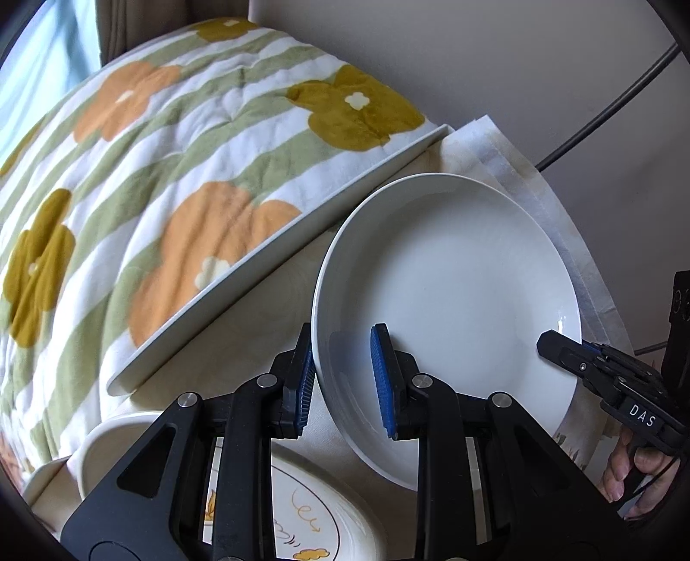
Prompt: Compute the depth of pixel [562, 371] in camera coordinates.
Response: 118 millimetres.

Prompt: Given pixel [217, 181] and pixel [364, 365], return the one farther from the camera.
Response: Pixel [217, 181].

Prompt: how far away is pixel [305, 164] from the camera in this shot
Response: 395 millimetres.

